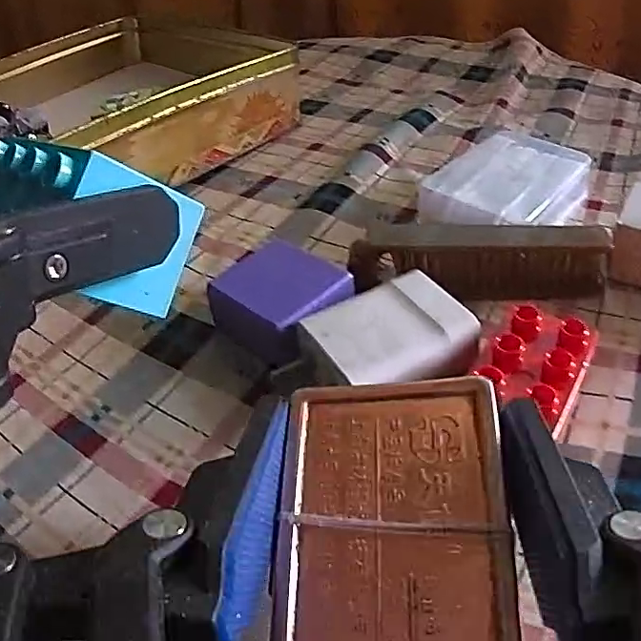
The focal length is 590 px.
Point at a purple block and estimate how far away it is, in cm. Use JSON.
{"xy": [279, 294], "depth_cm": 19.4}
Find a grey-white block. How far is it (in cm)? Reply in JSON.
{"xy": [387, 340], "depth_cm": 17.5}
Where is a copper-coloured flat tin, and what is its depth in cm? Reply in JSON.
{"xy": [397, 568], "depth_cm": 8.9}
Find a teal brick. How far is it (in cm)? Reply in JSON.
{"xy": [172, 253], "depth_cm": 13.8}
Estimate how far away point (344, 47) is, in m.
0.477
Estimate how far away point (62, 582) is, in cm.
6.4
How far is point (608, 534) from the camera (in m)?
0.071
